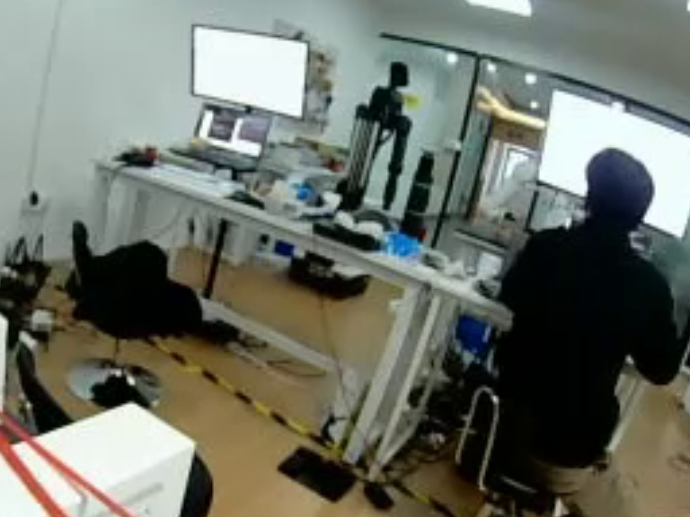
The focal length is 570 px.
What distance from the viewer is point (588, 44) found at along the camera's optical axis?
4.732m

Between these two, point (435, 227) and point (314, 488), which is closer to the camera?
point (314, 488)

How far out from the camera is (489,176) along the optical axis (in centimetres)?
584.5

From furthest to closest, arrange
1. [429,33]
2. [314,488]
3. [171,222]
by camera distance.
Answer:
1. [429,33]
2. [171,222]
3. [314,488]

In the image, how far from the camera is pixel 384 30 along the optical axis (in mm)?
5991

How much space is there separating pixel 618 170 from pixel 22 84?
2597 mm

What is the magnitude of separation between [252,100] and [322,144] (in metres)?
2.721

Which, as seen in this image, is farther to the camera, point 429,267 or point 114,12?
point 114,12

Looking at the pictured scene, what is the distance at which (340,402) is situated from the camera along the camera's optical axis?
2.125 meters

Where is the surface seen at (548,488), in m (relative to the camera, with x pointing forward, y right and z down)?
(1.331, 0.561, 0.566)

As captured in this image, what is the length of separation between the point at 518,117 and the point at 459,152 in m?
0.785

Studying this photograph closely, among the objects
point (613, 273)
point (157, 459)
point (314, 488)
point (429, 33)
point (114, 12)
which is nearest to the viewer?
point (157, 459)

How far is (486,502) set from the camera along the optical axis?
152.4cm

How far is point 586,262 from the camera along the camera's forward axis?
4.440 ft

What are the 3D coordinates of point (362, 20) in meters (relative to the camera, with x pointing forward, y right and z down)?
(5.558, 0.296, -2.446)

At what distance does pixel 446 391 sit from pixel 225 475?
4.324ft

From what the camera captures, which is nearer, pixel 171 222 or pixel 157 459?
pixel 157 459

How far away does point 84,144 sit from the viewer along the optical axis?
2.903 metres

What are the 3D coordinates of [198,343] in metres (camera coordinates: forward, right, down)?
(2.570, -0.681, 0.397)

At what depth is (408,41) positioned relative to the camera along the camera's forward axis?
593.6cm

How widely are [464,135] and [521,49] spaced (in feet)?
3.761

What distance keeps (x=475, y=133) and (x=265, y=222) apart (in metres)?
4.425

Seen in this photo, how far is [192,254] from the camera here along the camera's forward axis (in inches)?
150.36
